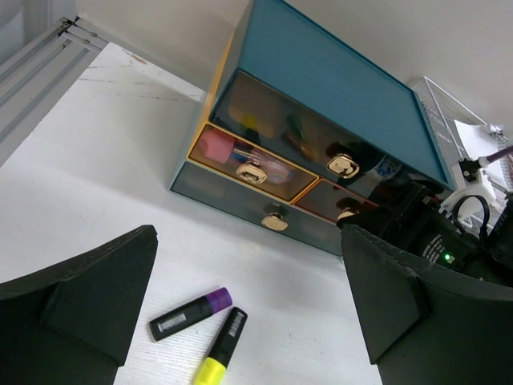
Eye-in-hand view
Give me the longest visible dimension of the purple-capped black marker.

about 10.5 centimeters

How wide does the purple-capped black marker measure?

about 2.6 centimeters

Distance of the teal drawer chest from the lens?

about 34.8 centimeters

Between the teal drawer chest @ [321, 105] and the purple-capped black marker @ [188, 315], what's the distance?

about 28.9 centimeters

